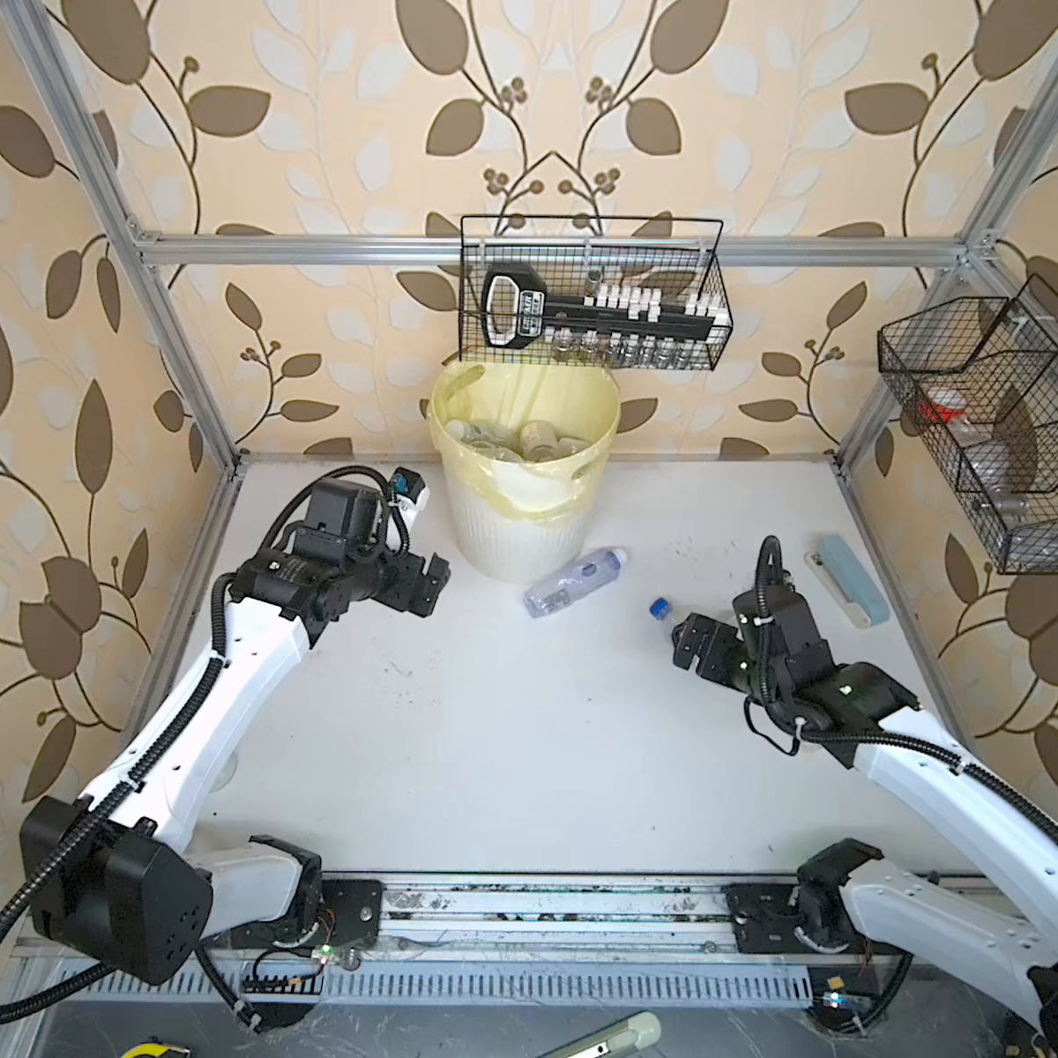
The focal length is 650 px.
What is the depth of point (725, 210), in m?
0.901
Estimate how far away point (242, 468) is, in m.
1.244
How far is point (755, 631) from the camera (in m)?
0.618
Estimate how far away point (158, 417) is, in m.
1.040
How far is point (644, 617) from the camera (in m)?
0.989
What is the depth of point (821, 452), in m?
1.254
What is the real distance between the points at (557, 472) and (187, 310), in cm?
66.6
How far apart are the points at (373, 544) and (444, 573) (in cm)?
8.4
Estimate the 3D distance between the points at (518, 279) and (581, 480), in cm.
26.6
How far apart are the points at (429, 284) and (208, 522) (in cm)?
60.2
